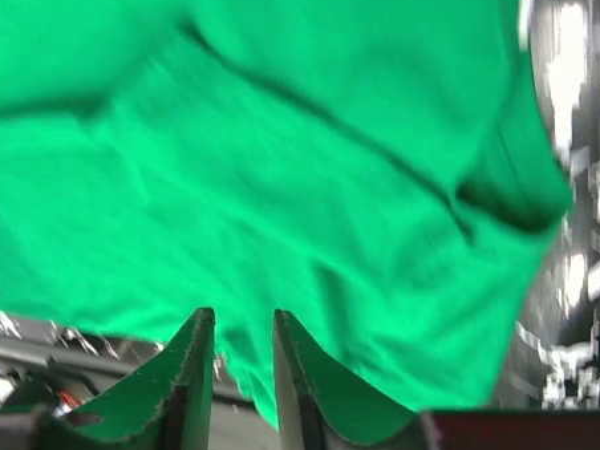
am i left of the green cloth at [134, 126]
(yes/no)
No.

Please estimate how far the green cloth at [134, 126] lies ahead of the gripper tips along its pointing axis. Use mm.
124

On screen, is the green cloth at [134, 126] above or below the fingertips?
Above.

